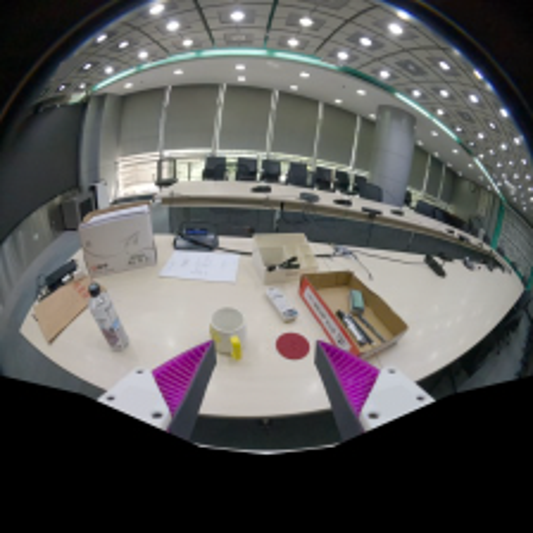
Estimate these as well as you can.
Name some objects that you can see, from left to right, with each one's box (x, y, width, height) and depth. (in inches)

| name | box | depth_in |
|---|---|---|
| white box | [79, 202, 78, 76] | 24.2 |
| clear plastic bottle | [88, 283, 40, 69] | 13.3 |
| black office chair | [155, 157, 23, 33] | 174.9 |
| white paper sheet | [159, 250, 81, 33] | 31.4 |
| black office chair | [202, 157, 24, 24] | 164.4 |
| white mug | [209, 307, 36, 52] | 19.9 |
| black office chair | [236, 157, 21, 24] | 174.3 |
| white box | [252, 233, 67, 53] | 31.7 |
| white remote control | [266, 288, 31, 33] | 24.1 |
| red round coaster | [276, 333, 33, 26] | 20.3 |
| black office chair | [286, 162, 26, 26] | 188.8 |
| brown cardboard box | [300, 271, 107, 86] | 28.5 |
| black office chair | [314, 167, 19, 23] | 209.2 |
| black office chair | [333, 171, 17, 22] | 217.9 |
| green small box | [350, 290, 14, 24] | 25.9 |
| black office chair | [352, 176, 14, 17] | 225.0 |
| black office chair | [359, 183, 24, 19] | 127.5 |
| black office chair | [414, 200, 21, 19] | 120.5 |

